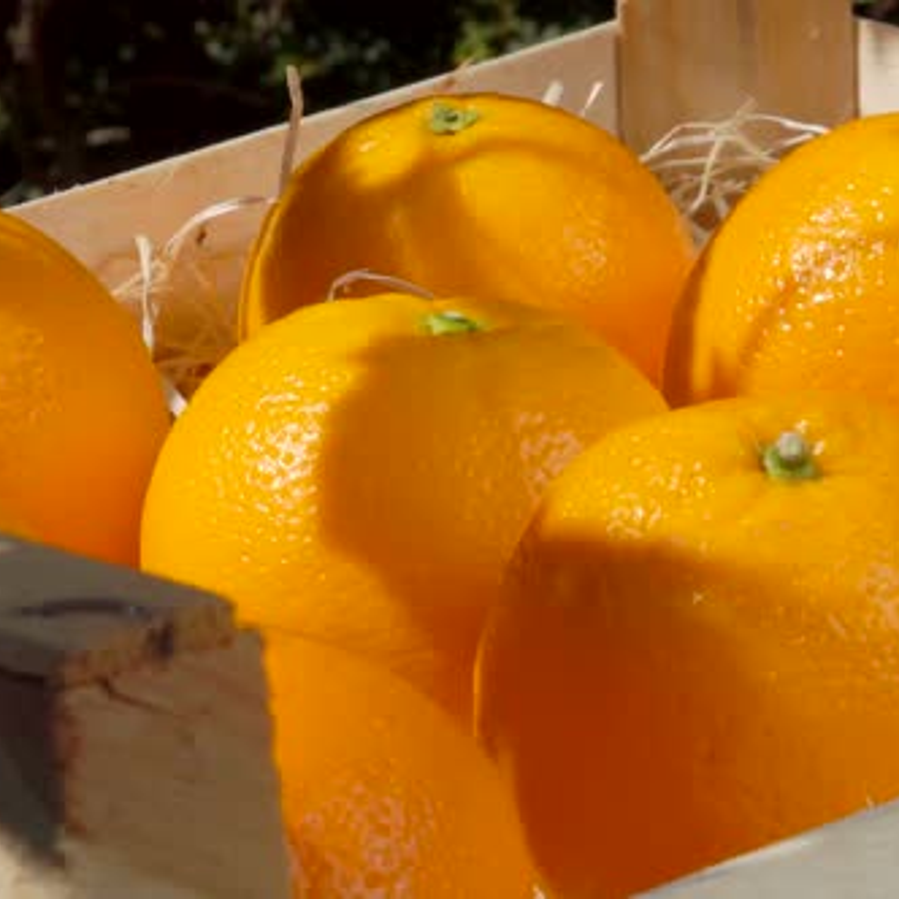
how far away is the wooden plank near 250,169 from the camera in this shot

32.6 inches.

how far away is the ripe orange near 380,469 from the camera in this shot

23.9 inches.

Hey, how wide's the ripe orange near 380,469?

3.0 inches.

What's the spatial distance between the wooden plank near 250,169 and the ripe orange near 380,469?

9.1 inches.

